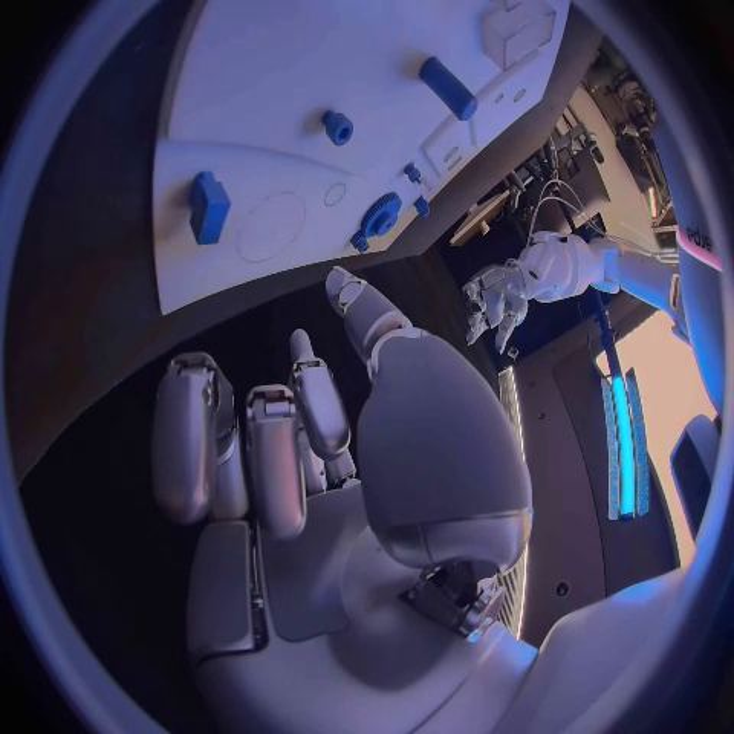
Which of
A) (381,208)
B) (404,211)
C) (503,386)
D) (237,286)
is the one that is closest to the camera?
(237,286)

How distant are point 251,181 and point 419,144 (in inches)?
6.66

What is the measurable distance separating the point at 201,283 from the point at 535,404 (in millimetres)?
2751

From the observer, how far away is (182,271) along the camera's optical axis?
0.10 meters

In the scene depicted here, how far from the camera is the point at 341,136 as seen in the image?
8.3 centimetres

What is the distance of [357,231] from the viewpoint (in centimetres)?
25.0

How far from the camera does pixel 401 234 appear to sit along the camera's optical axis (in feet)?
1.30

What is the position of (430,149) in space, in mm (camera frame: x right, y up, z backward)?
(73, 185, -164)

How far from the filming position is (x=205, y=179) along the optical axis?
0.07m

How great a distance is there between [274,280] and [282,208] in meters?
0.09

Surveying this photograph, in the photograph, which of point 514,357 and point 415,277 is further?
point 514,357

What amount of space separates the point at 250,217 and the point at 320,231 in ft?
0.30

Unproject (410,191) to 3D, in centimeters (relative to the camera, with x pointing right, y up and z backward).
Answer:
(6.9, 19.8, -24.5)

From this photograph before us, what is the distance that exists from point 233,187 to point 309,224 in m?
0.09

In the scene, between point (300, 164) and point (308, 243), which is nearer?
point (300, 164)

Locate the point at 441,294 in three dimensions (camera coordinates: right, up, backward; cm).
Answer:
(74.5, 55.2, -180.2)

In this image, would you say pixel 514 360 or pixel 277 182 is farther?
pixel 514 360

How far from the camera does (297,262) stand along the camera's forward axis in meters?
0.22

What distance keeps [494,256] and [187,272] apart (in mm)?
2861

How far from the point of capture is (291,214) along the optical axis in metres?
0.14

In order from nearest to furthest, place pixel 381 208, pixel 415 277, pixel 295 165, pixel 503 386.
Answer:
pixel 295 165, pixel 381 208, pixel 415 277, pixel 503 386

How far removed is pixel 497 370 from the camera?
2710mm

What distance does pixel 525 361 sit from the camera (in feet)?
8.51
